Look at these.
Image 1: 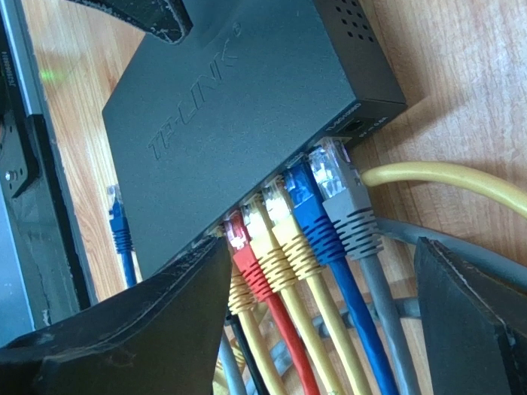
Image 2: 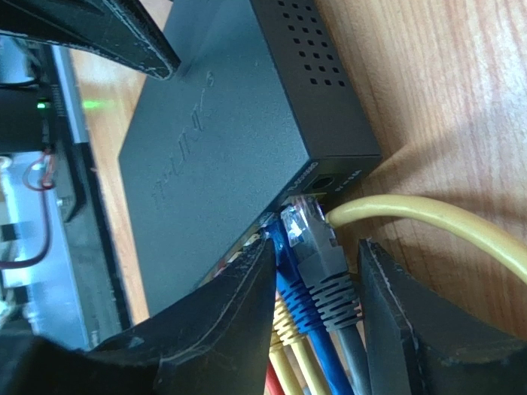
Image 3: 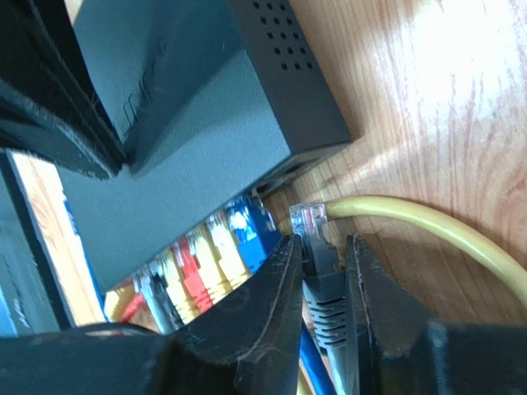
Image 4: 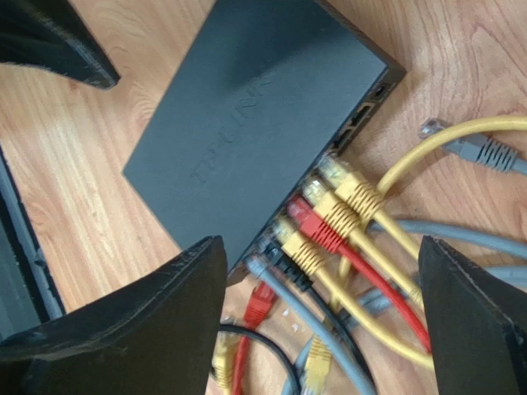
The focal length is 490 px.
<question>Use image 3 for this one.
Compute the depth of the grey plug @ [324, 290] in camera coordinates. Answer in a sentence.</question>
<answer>The camera is 135 mm from the grey plug @ [324, 290].</answer>
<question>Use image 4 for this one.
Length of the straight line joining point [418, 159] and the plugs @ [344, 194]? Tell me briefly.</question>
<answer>Approximately 39 mm.</answer>
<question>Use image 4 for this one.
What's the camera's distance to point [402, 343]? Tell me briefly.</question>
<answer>Maybe 237 mm.</answer>
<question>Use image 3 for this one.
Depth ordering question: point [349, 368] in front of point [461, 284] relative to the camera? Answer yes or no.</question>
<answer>Yes.</answer>
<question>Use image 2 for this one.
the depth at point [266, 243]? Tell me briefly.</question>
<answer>137 mm from the camera.</answer>
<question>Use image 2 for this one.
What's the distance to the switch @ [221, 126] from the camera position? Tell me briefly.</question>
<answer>Approximately 163 mm.</answer>
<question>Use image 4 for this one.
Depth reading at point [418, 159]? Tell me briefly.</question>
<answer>Close to 224 mm.</answer>
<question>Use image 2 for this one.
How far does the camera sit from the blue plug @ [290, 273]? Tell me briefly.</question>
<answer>Maybe 142 mm.</answer>
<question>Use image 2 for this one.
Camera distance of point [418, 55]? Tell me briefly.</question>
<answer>Approximately 126 mm.</answer>
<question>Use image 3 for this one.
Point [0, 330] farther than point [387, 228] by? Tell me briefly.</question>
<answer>Around 417 mm deeper.</answer>
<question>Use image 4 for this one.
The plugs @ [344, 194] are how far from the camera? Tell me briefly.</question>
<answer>233 mm from the camera.</answer>
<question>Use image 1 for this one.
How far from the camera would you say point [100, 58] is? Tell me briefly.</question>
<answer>329 mm or so.</answer>
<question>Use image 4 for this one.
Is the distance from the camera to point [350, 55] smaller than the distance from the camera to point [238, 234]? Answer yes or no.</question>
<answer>Yes.</answer>
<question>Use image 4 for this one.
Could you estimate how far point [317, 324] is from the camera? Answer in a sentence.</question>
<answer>Its depth is about 254 mm.</answer>
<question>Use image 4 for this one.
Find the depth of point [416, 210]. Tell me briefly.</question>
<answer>Depth: 235 mm.</answer>
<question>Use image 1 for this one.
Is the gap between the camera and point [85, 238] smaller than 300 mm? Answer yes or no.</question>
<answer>No.</answer>
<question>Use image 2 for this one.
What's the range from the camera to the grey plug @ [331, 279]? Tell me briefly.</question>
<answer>Somewhere near 133 mm.</answer>
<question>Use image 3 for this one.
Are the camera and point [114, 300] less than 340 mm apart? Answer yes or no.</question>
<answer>Yes.</answer>
